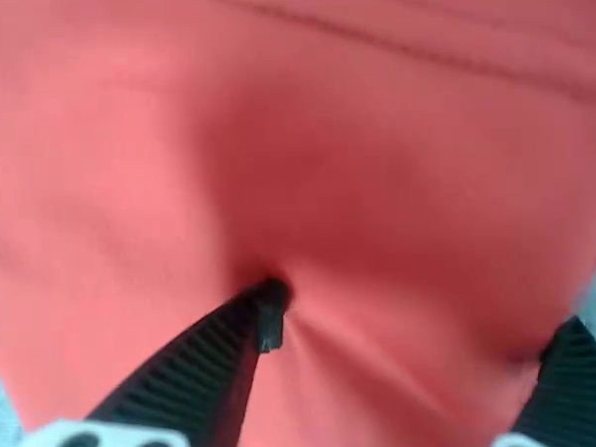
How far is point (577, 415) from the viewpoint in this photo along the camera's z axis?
3.09 inches

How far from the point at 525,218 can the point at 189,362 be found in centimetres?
8.5

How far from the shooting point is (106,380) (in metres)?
0.158

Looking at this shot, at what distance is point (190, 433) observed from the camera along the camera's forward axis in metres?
0.081

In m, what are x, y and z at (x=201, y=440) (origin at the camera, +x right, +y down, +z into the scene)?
(-0.017, 0.038, 0.080)

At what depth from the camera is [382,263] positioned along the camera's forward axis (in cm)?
11.9

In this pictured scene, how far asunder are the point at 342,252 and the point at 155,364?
55mm

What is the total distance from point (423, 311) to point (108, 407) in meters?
0.078

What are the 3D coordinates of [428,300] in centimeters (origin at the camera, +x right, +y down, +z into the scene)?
(3.5, 2.1, 11.8)

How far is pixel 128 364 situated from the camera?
0.507 feet

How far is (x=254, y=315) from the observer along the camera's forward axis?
0.115m

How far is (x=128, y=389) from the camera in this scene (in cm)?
8.7

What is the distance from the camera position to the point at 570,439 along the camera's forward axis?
2.90 inches

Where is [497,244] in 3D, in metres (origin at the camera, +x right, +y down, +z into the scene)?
(0.050, 0.005, 0.109)

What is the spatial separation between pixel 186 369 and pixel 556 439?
70 mm

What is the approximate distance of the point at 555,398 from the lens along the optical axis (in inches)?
3.30

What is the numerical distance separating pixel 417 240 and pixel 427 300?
0.056 ft
